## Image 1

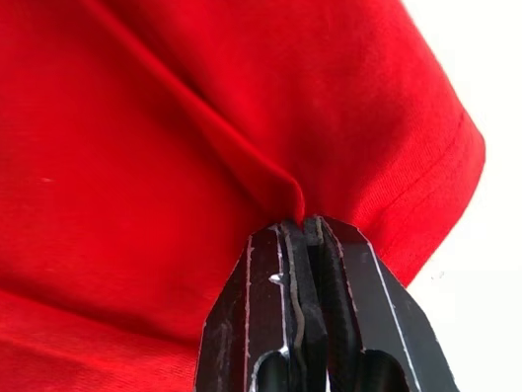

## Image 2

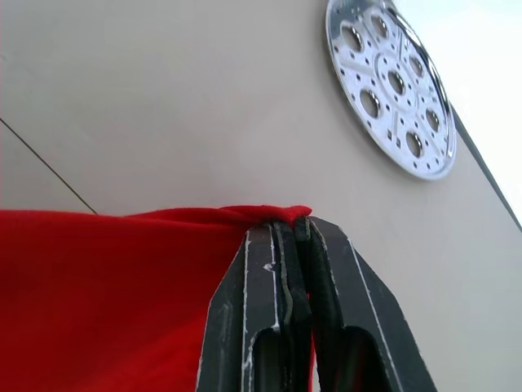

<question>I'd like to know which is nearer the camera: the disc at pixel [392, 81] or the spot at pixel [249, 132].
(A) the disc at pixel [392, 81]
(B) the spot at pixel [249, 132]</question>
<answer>(B) the spot at pixel [249, 132]</answer>
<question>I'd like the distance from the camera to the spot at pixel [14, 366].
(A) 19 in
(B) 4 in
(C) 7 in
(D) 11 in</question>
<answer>(B) 4 in</answer>
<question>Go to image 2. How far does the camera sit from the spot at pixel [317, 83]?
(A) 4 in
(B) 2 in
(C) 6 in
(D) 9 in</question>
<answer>(D) 9 in</answer>
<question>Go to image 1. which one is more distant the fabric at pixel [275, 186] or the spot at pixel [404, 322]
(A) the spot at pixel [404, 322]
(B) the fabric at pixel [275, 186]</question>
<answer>(B) the fabric at pixel [275, 186]</answer>
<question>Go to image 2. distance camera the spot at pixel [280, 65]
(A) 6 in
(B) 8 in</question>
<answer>(B) 8 in</answer>
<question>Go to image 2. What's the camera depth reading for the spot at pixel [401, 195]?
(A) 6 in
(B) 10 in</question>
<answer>(B) 10 in</answer>
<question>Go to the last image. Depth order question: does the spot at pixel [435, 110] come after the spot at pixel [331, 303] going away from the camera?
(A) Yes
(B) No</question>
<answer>(A) Yes</answer>
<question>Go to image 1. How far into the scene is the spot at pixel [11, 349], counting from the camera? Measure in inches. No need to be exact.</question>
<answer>3 in</answer>
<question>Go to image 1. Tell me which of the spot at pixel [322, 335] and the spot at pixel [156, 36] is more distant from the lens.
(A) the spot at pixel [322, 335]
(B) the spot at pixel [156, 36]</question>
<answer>(B) the spot at pixel [156, 36]</answer>
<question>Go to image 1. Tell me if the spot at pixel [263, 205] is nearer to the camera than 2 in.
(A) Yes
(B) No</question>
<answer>(B) No</answer>
